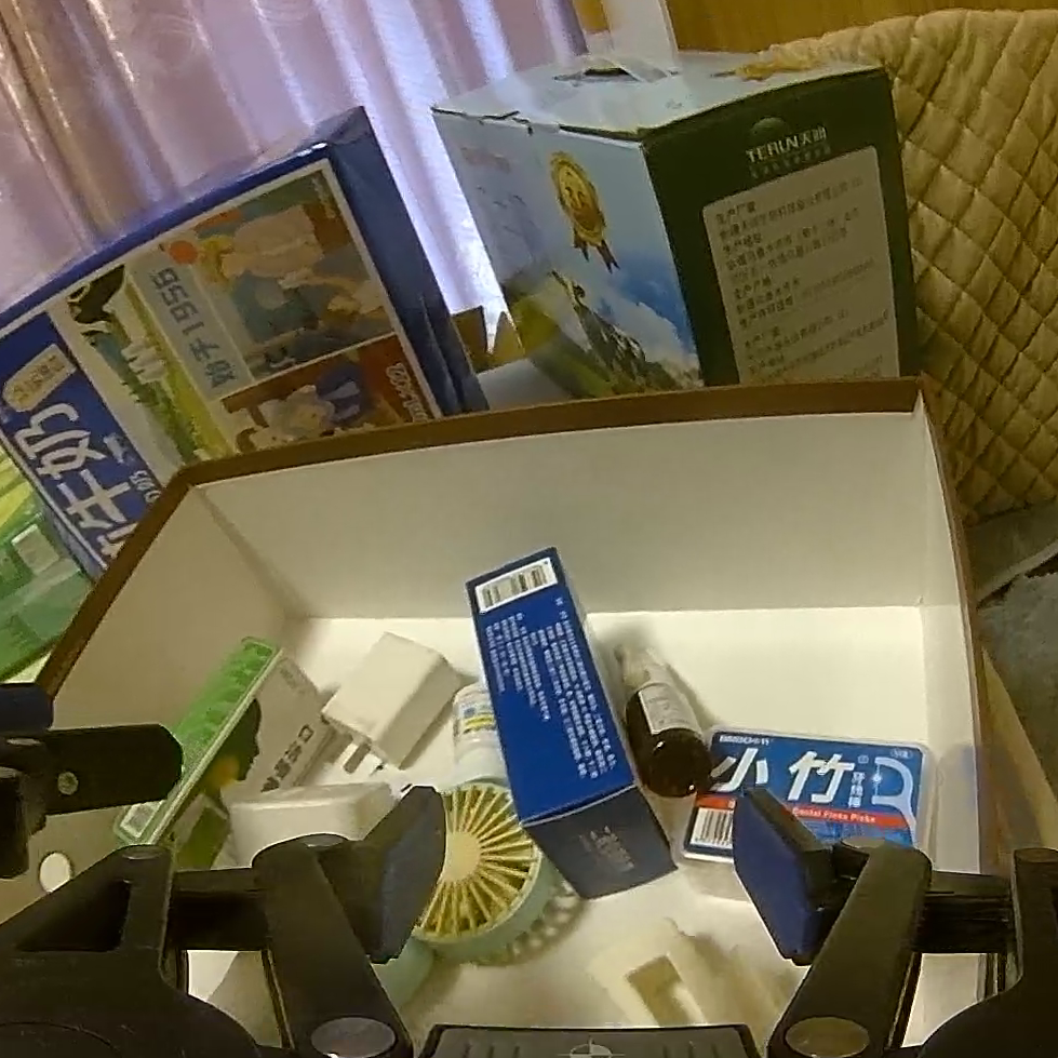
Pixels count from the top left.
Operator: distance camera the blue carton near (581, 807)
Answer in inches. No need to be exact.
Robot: 10in.
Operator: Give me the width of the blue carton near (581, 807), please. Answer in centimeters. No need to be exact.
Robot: 4cm.
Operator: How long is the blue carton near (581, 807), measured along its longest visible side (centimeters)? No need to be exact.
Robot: 13cm.
